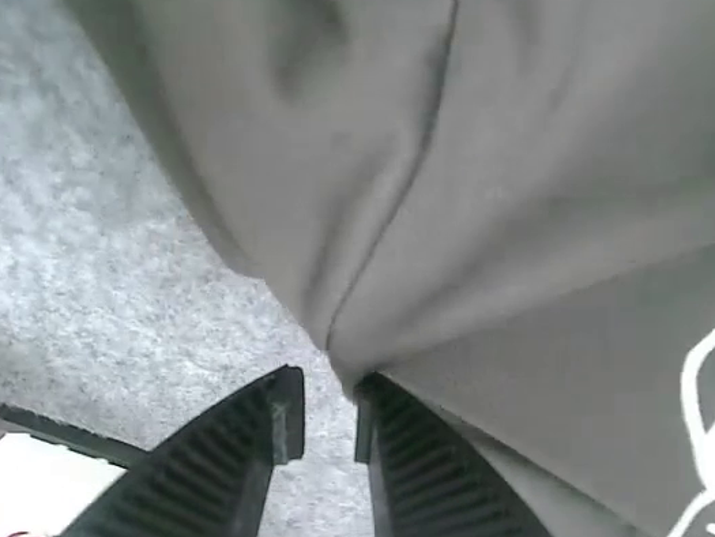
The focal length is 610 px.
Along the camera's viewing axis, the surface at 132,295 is 0.18 m out.
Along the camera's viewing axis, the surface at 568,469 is 0.18 m out.
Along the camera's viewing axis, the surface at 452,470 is 0.10 m out.
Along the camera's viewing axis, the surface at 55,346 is 0.20 m out.
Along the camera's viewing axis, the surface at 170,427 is 0.21 m out.
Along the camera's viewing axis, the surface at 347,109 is 0.13 m out.
